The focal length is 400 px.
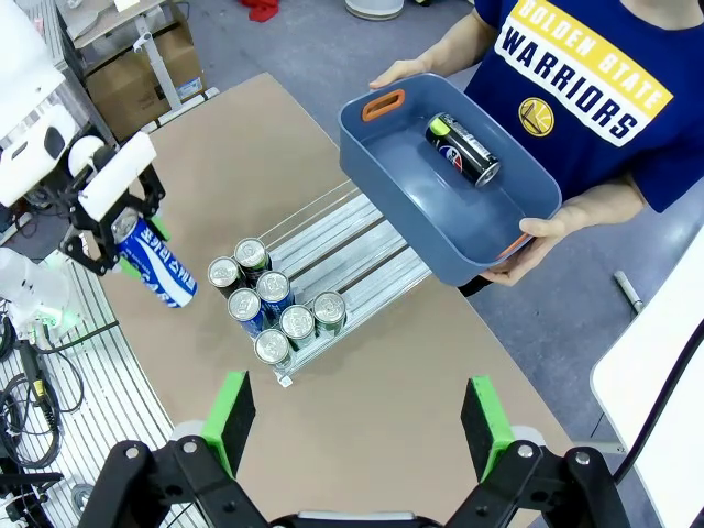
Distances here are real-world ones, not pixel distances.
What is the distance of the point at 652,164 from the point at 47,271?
4.098 feet

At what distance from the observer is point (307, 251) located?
0.766 metres

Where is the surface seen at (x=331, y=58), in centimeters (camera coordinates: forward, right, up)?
(206.4, -11.9, 123.8)

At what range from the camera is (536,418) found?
0.683 meters

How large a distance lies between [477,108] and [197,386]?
66.8cm

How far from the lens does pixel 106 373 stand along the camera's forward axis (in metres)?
0.793

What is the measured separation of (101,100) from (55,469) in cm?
166.6

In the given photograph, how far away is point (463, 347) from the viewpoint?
0.725m

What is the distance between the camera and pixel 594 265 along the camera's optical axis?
1789 mm

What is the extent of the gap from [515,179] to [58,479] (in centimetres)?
110.4

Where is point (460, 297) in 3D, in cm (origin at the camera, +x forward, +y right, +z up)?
(75.7, 21.2, -4.8)

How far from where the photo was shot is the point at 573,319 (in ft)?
5.574

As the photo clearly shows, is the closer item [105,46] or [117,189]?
[117,189]

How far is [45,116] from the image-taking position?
240 millimetres

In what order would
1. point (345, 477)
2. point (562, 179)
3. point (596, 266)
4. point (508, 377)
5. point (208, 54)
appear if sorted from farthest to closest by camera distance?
point (208, 54), point (596, 266), point (508, 377), point (345, 477), point (562, 179)

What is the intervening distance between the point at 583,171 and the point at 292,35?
2.172m

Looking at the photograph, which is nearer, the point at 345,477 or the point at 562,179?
the point at 562,179

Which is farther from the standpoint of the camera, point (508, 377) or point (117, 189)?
point (508, 377)

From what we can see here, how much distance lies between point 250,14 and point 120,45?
2.993ft

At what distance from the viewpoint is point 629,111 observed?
0.414m

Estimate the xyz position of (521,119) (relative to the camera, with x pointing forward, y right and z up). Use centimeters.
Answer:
(57.3, 27.7, 25.1)

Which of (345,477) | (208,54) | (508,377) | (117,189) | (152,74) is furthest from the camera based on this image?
(208,54)

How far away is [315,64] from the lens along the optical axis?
204.4cm
